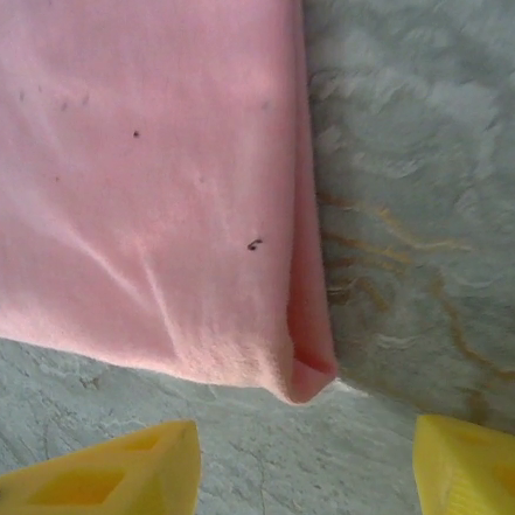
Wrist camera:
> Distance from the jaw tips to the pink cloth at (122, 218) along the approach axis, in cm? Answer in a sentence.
The approach-axis offset between the TCP and the pink cloth is 4.7 centimetres.
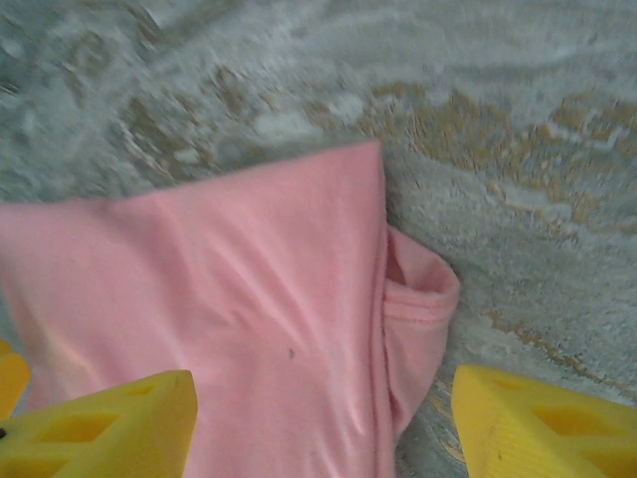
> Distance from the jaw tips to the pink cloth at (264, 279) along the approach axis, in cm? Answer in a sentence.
The approach-axis offset between the TCP and the pink cloth is 8.0 centimetres.
